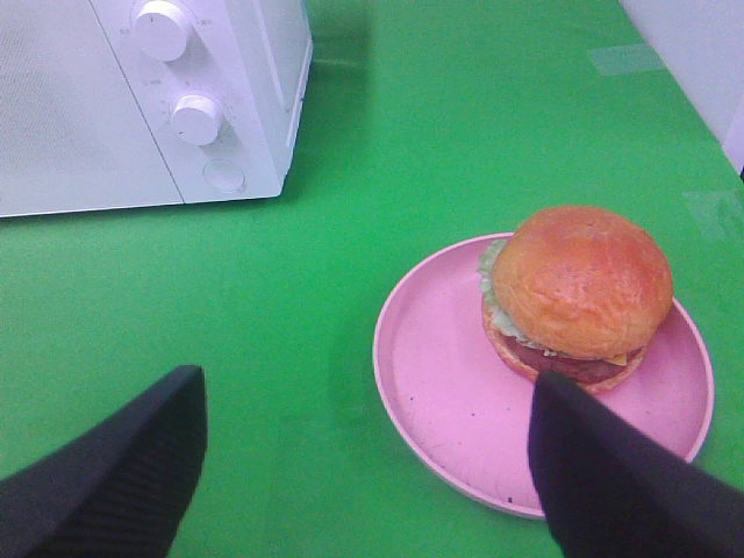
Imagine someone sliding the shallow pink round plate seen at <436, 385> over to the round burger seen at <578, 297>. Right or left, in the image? right
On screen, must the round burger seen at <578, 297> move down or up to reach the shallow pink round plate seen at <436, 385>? down
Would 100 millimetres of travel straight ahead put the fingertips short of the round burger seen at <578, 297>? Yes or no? yes
